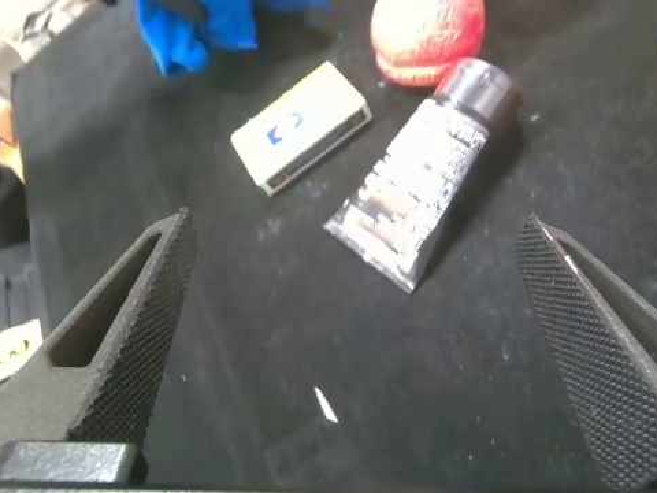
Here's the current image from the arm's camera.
Tell me the distance from the camera to the peach @ <427, 33>. Measure in centimeters. Return JSON.
=> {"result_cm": 26.9}
Tell me the distance from the camera to the spot at pixel <315, 332>. Measure in centimeters. Return JSON.
=> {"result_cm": 27.1}
Tell me the distance from the camera to the tube @ <426, 196>. Measure in centimeters. Return JSON.
=> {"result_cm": 25.1}
Tell me the distance from the camera to the box @ <297, 123>. Measure in centimeters. Return JSON.
=> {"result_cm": 33.2}
